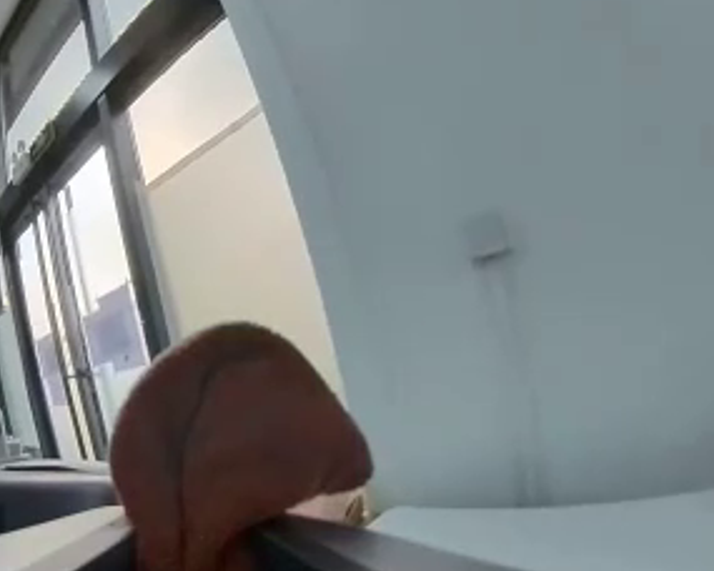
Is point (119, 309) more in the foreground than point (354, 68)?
no

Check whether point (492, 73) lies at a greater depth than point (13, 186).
no

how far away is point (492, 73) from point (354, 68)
1.0 feet

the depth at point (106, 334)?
5.3 feet

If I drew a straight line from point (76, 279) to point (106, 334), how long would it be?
1.4 feet

